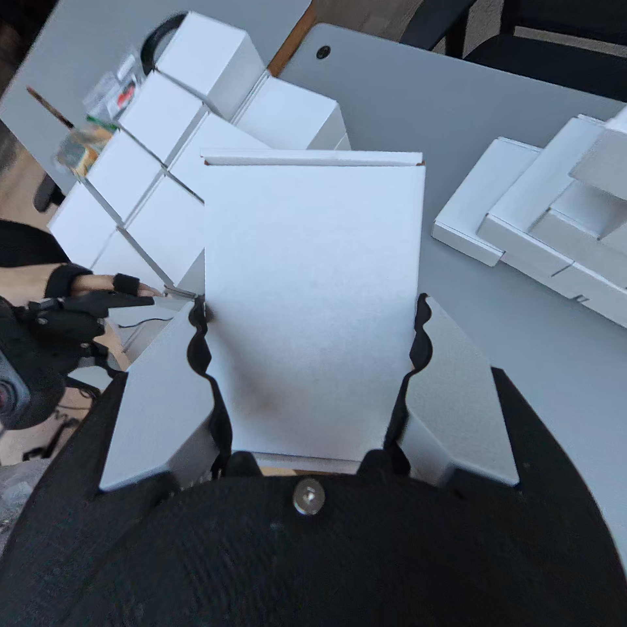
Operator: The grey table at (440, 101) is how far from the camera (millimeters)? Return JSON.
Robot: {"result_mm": 484}
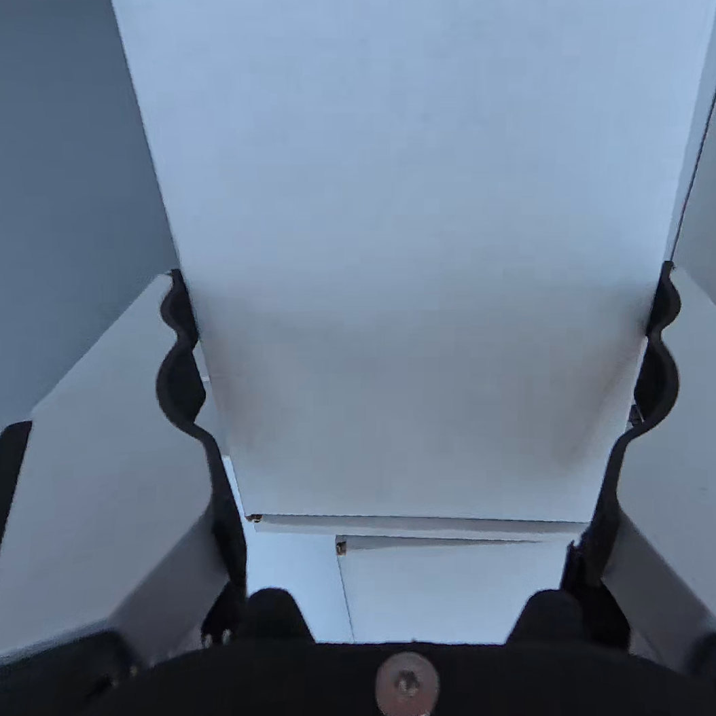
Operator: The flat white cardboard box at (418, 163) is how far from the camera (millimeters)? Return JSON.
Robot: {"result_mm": 102}
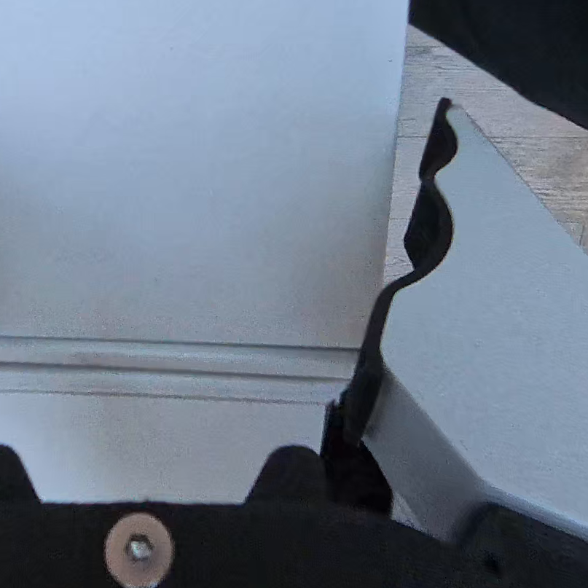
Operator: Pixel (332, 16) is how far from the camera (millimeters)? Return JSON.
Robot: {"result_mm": 110}
